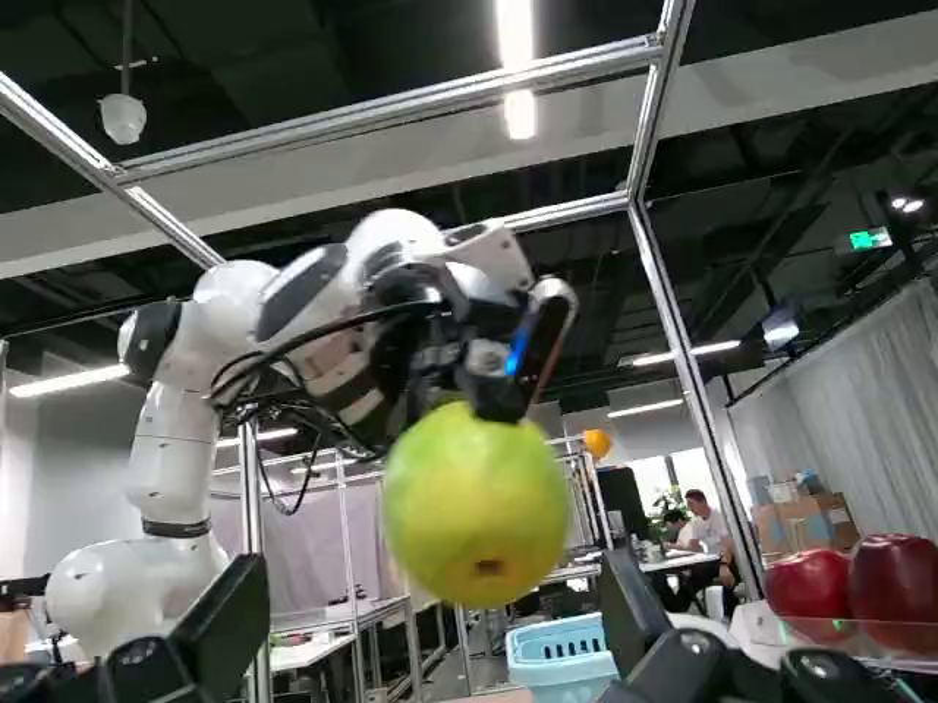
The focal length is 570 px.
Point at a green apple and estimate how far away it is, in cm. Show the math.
Location: (477, 497)
Edges: (476, 418), (476, 607)
Span in pixels = 607 - 418 = 189 px
Physical span ≈ 8.0 cm
Distance = focal length · physical span / span in pixels = 570 · 8.0 / 189 = 24.1 cm
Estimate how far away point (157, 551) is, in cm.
66.0
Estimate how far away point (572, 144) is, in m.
2.716
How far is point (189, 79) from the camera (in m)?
2.628
